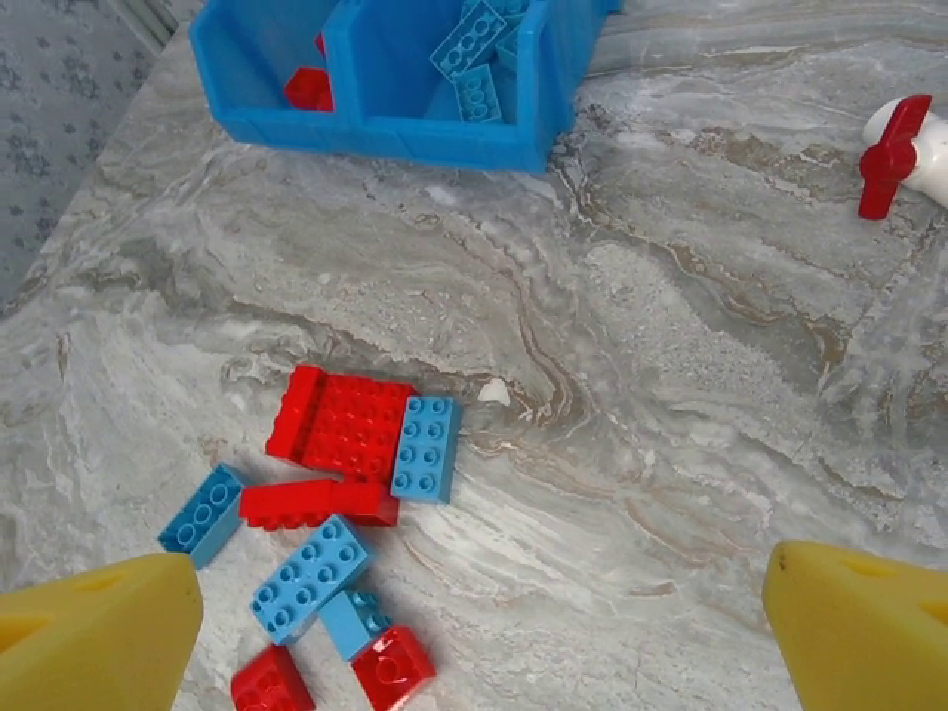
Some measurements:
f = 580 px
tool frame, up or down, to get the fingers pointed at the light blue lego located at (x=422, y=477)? Down
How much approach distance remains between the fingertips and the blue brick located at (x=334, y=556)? 17 cm
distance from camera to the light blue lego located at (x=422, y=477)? 34 cm
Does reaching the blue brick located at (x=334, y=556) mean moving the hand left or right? Left
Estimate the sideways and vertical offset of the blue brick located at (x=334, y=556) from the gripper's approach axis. 8 cm to the left; 17 cm down
